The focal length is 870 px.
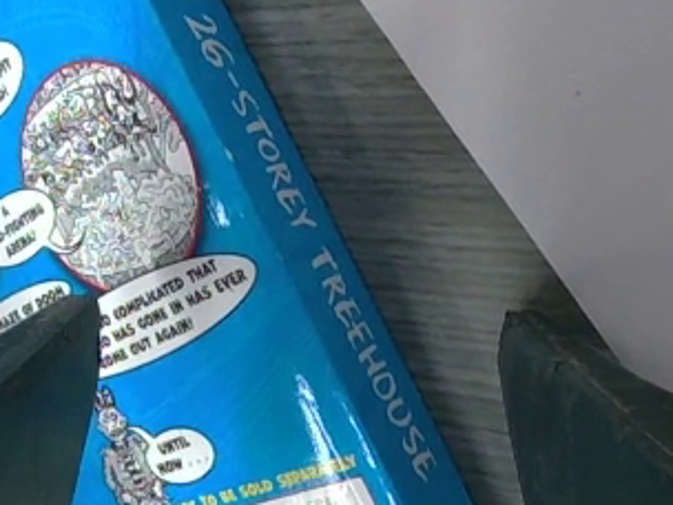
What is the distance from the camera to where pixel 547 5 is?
131 millimetres

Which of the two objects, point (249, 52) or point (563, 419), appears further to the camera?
point (249, 52)

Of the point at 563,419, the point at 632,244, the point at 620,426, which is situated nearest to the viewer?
the point at 620,426

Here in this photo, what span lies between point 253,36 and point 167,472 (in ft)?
0.30

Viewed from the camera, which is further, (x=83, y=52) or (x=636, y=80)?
(x=83, y=52)

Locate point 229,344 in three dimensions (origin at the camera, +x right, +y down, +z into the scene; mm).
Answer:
(-20, 17, 161)

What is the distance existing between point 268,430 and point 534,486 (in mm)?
54

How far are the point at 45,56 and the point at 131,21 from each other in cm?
2.4

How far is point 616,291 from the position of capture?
0.14 m

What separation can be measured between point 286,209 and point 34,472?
0.06 m

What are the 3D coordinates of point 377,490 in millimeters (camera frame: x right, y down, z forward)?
(7, 42, 154)

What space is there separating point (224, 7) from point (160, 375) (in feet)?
0.24

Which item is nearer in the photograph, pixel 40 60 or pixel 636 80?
pixel 636 80

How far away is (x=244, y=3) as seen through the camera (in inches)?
6.45

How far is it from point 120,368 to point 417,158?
0.07m

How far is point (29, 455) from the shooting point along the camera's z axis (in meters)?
0.11

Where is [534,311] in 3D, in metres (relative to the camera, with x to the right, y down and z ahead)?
(0.034, 0.010, 0.152)

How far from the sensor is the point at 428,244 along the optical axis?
159 mm

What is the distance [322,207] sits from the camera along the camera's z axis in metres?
0.17

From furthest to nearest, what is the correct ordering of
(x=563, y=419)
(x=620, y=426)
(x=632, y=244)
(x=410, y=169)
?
(x=410, y=169) > (x=632, y=244) > (x=563, y=419) > (x=620, y=426)

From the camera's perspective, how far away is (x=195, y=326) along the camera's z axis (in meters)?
0.16

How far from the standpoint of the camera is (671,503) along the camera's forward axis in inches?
3.17

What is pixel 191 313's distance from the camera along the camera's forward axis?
0.16 meters
